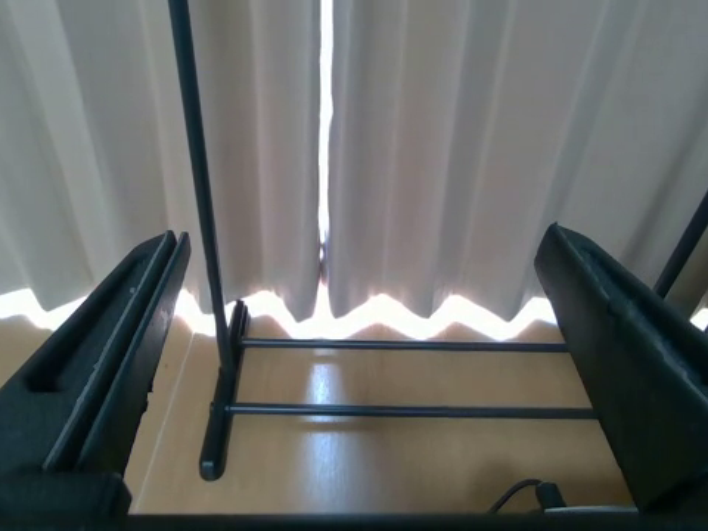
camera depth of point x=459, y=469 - 83.7 cm
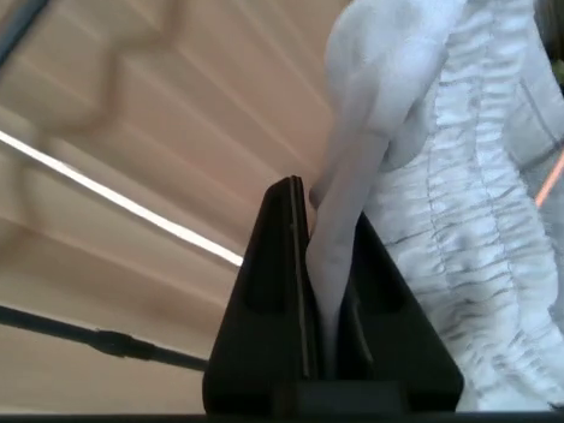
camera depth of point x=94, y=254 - 72.9 cm
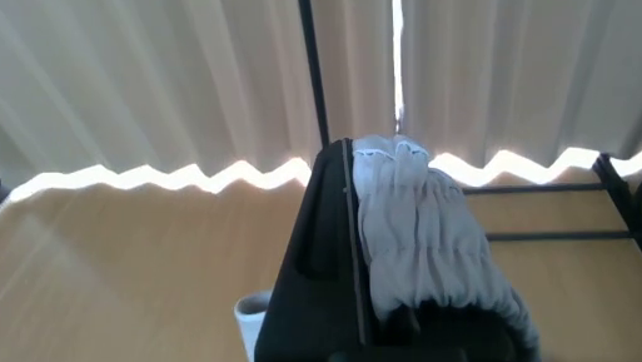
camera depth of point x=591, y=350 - 82.1 cm
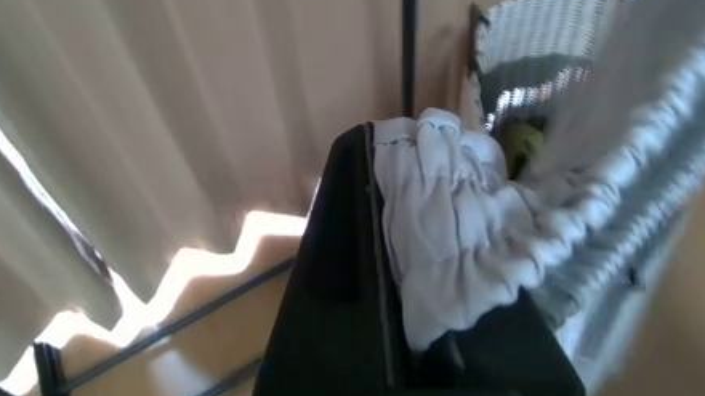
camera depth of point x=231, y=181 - 105.4 cm
